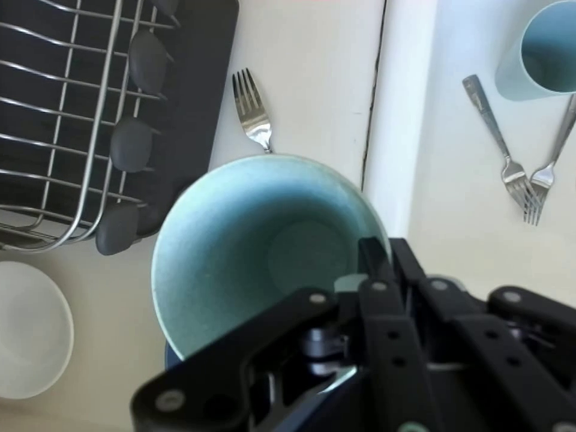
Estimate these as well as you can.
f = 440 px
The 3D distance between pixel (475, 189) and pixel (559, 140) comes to 117 millimeters.
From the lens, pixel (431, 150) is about 563 millimeters away.
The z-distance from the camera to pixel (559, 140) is 537 millimeters.
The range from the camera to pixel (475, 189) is 554 millimeters.
